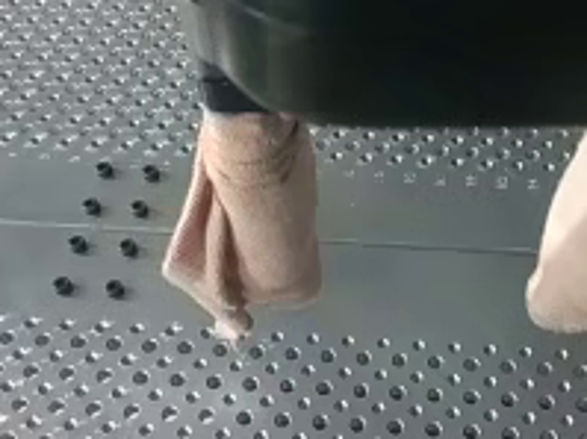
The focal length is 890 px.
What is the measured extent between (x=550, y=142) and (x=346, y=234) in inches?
6.12

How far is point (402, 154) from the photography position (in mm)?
590

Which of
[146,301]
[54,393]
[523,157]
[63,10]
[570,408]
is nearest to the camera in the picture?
[570,408]

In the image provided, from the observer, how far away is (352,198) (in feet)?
1.871

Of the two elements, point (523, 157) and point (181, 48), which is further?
point (181, 48)

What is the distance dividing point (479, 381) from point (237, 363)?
13.4 centimetres

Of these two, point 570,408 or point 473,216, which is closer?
point 570,408

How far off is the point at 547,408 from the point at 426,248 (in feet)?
0.395

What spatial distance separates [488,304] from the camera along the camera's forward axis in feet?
1.683

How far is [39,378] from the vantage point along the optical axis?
0.506 metres

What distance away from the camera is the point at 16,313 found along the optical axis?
0.535 meters

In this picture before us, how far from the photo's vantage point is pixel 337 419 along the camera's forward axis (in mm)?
476

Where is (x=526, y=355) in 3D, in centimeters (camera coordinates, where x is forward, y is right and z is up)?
(49.0, 13.0, -7.6)

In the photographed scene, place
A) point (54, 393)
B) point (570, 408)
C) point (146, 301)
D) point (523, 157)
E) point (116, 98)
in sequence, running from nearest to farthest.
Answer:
1. point (570, 408)
2. point (54, 393)
3. point (146, 301)
4. point (523, 157)
5. point (116, 98)

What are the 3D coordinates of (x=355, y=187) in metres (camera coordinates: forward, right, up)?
(0.576, 0.040, 0.021)

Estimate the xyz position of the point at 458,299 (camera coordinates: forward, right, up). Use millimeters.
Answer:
(516, 96, -47)

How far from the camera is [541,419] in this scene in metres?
0.466

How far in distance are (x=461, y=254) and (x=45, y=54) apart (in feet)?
1.127

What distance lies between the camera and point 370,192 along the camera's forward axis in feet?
1.875

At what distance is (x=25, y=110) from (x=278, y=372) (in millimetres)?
277

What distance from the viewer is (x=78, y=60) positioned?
669 mm

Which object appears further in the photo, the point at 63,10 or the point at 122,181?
the point at 63,10

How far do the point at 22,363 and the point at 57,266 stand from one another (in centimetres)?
6.6
